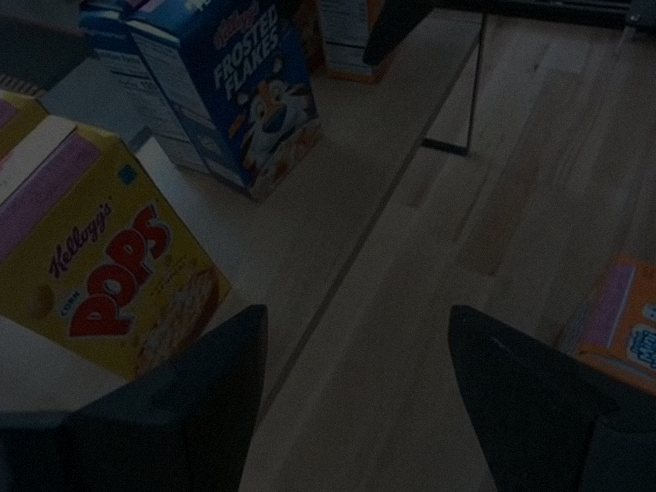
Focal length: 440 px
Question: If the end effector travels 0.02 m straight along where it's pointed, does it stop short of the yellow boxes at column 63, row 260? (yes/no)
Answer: yes

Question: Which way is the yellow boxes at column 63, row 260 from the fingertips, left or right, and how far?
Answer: Measured left/right from the fingertips, the yellow boxes at column 63, row 260 sits 0.106 m to the left.

